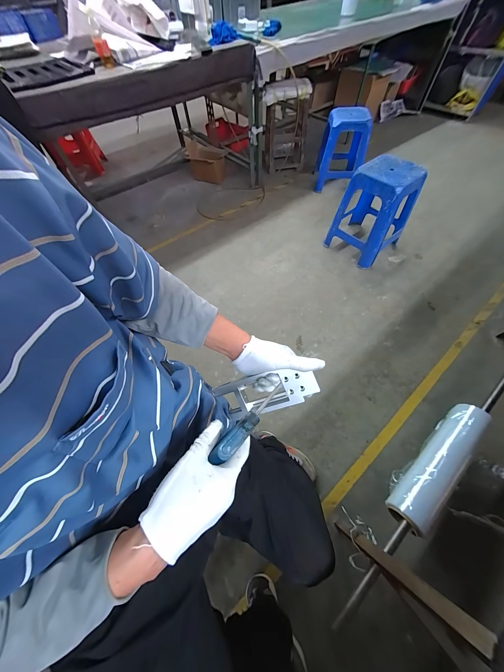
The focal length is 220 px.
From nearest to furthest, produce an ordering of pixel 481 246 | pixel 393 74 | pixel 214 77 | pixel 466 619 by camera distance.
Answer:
pixel 466 619
pixel 214 77
pixel 481 246
pixel 393 74

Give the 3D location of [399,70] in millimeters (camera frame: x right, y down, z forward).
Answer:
(1036, -1874, 1531)

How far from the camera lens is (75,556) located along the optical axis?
0.210 metres

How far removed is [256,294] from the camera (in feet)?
4.081

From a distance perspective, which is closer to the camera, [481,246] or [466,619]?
[466,619]

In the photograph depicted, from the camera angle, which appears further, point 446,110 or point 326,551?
point 446,110

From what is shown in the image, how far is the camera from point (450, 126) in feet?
5.236

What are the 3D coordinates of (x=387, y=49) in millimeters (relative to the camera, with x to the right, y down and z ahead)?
(923, -1949, 1480)

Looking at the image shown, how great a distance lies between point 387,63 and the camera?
5.028 feet

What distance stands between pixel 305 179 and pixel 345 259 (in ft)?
2.737

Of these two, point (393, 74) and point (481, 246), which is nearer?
point (481, 246)

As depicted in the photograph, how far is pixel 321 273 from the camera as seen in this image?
128.2 cm

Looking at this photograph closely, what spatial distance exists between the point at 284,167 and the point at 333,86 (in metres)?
0.800

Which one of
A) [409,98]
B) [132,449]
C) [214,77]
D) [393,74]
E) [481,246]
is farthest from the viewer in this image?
[409,98]

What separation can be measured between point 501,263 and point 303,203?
1.168 meters

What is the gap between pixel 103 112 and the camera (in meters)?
0.937

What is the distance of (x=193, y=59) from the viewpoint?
3.316 feet

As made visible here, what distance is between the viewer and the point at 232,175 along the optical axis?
1.665 m

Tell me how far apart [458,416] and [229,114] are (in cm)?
246.9

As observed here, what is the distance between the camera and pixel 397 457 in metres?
0.816

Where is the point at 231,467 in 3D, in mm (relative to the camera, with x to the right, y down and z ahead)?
(-24, 156, 258)

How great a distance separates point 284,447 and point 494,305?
120.7cm

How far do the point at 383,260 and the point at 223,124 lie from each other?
5.811 feet
